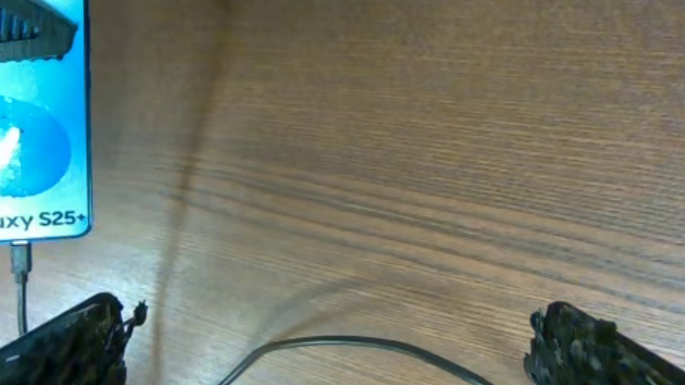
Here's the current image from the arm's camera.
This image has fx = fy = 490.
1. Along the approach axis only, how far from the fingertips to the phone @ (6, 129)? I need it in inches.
6.5
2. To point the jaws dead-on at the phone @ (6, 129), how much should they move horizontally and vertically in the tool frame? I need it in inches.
7.0 left / 1.1 down
